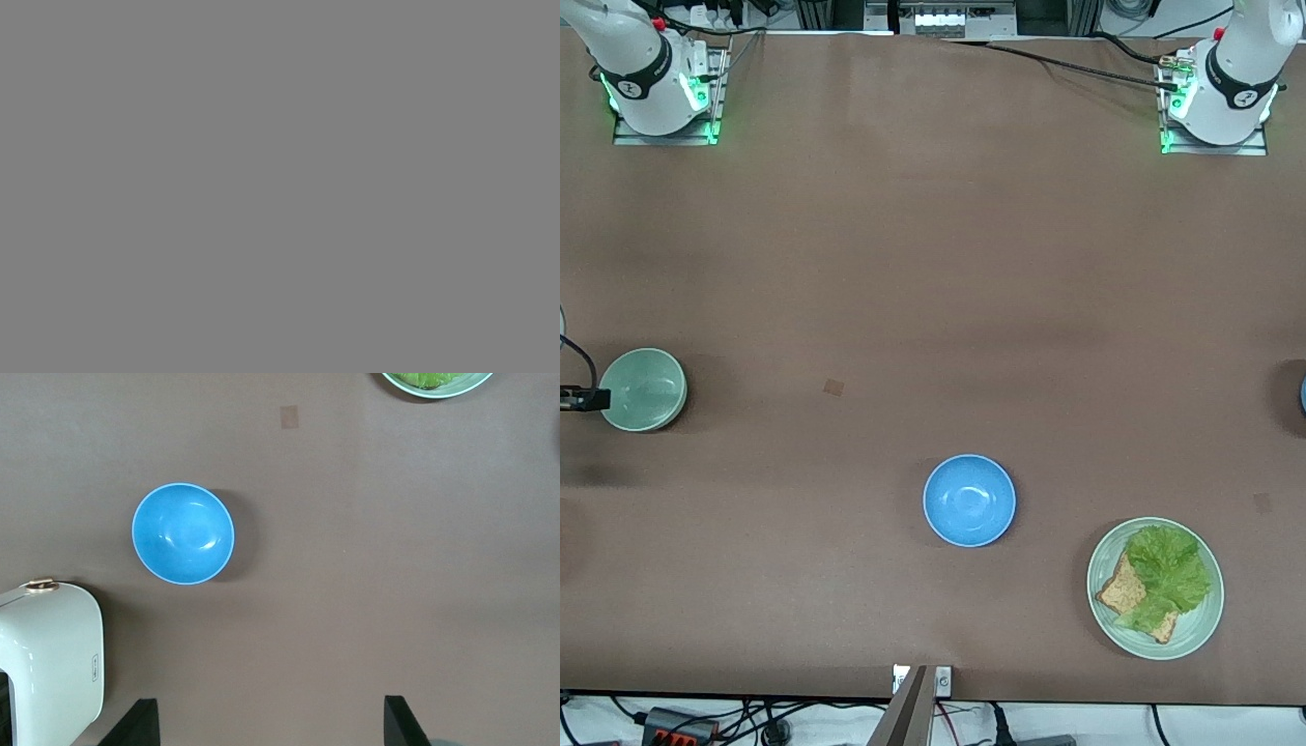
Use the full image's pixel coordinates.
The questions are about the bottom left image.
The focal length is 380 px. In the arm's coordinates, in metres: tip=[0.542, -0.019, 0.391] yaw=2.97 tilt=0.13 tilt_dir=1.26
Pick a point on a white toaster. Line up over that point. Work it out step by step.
White toaster: pixel (38, 684)
Where the gripper would land: (295, 543)
Offset right in the image ≈ -0.296 m
Offset up in the image ≈ -0.135 m
Image right, in the arm's axes = (cos(yaw), sin(yaw)) = (cos(2.97), sin(2.97)) = (-0.985, 0.171)
Image up, in the arm's axes = (-sin(yaw), cos(yaw)) = (-0.171, -0.985)
Move = offset right × image right + offset up × image up = -0.296 × (-0.985, 0.171) + (-0.135) × (-0.171, -0.985) = (0.315, 0.082) m
New position = tip + move = (0.542, -0.019) + (0.315, 0.082) = (0.857, 0.063) m
Length of the move = √(0.315² + 0.082²) = 0.325 m
Lined up before the move (within 0.02 m)? 0.325 ≥ 0.02, so no
